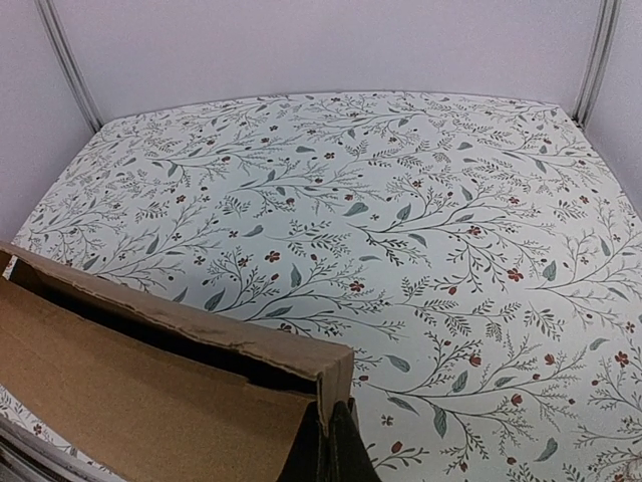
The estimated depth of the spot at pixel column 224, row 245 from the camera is 413 mm.
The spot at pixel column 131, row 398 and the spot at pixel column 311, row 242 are 294 mm apart.
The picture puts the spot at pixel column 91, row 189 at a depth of 543 mm.
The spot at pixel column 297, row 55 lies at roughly 612 mm from the camera.
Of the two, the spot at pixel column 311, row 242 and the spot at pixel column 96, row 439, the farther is the spot at pixel column 311, row 242.
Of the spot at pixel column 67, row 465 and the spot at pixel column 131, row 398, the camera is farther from the spot at pixel column 67, row 465.
